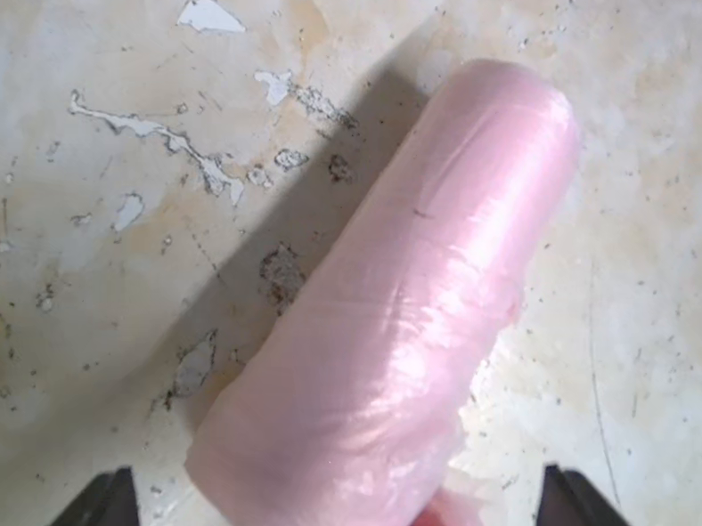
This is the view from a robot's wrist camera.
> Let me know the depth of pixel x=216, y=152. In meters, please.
0.184 m.
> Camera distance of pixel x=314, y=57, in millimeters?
196 mm.
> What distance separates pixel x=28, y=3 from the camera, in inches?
6.6 in.
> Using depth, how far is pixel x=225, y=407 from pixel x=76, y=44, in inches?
4.3 in.
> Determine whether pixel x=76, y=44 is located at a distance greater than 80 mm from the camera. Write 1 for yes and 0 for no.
1
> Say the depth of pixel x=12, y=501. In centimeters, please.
16.3 cm.
